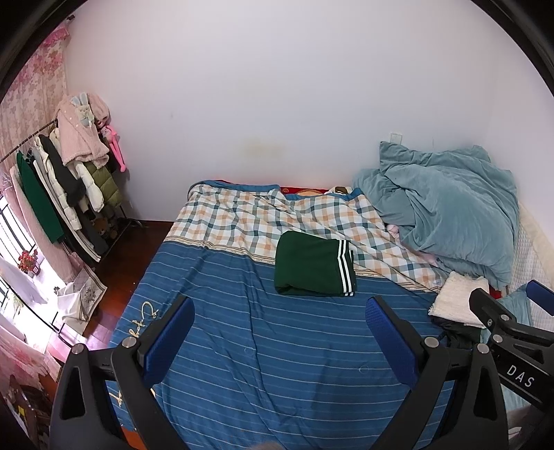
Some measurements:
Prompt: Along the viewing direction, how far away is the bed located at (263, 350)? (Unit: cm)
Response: It's about 61.0 cm away.

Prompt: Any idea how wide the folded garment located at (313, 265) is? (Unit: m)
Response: About 0.313 m, judging by the image.

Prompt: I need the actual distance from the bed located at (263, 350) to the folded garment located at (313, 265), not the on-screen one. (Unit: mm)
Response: About 374 mm.

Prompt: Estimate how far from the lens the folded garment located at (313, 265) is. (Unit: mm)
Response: Depth: 814 mm.

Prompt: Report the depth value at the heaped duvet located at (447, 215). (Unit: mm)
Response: It's roughly 639 mm from the lens.

